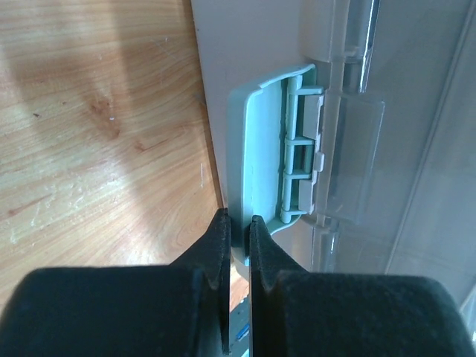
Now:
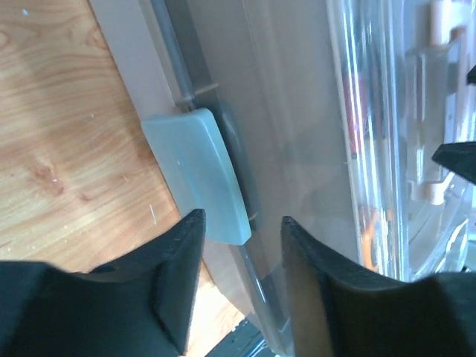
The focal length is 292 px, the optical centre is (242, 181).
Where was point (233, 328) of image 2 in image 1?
[242, 300]
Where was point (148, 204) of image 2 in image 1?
[199, 163]
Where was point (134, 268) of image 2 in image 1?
on the gripper
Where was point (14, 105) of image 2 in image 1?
[79, 0]
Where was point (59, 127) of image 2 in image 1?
[128, 46]
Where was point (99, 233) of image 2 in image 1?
[147, 193]
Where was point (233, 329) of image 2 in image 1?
[242, 301]
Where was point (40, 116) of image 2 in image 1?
[108, 25]
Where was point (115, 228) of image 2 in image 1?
[164, 188]
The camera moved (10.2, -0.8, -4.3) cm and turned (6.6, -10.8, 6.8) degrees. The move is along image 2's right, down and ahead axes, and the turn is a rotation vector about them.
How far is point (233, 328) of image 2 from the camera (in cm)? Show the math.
Match in image 1: (242, 300)
Lens distortion: small
With the camera's turn undone = (242, 300) rotated by (-6.6, 10.8, -6.8) degrees = (317, 340)
Disparity in x = 317 - 233 = 84 px
Pixels from centre = 317 - 242 = 75 px
Depth = (focal length · move right - pixels from centre · move ahead) / disparity = (292 · 10.2 - 75 · (-4.3)) / 84 = (2978.4 - (-322.5)) / 84 = 3300.9 / 84 = 39.3 cm
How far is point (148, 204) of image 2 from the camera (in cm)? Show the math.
Match in image 1: (199, 163)
Lens distortion: small
With the camera's turn undone = (199, 163) rotated by (-6.6, 10.8, -6.8) degrees = (254, 199)
Disparity in x = 254 - 148 = 106 px
Pixels from centre = 254 - 242 = 12 px
Depth = (focal length · move right - pixels from centre · move ahead) / disparity = (292 · 10.2 - 12 · (-4.3)) / 106 = (2978.4 - (-51.6)) / 106 = 3030 / 106 = 28.6 cm
